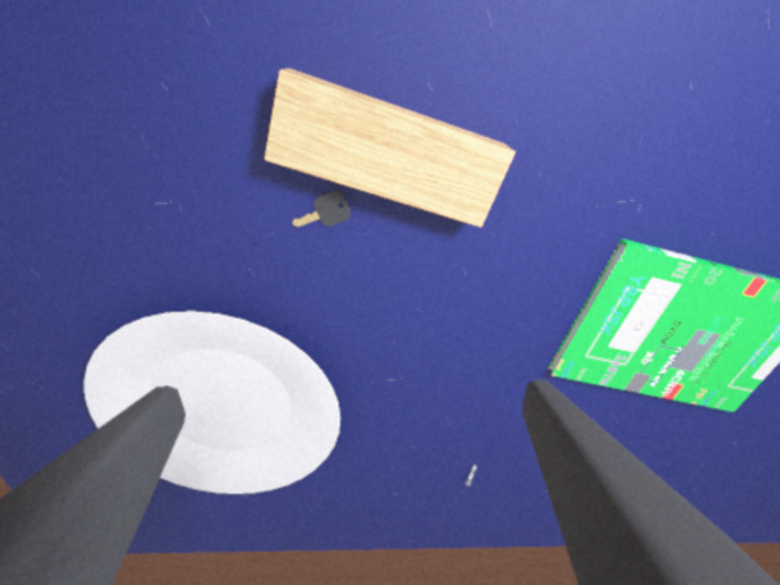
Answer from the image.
Tell me how far into the scene pixel (124,255) sits, measured from the camera.
13.9 inches
L/R offset to the plate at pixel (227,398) from the tips?
Left 6.0 inches
What's the lateral misalignment of the book relative to the jaws?
Right 10.9 inches
How far should the hand move laterally to line up with the block?
Right 0.4 inches
How deep is the block relative to the fingertips, in the gripper's pointing direction?
8.3 inches
What forward advance puts the fingertips level with the plate?
9.5 inches
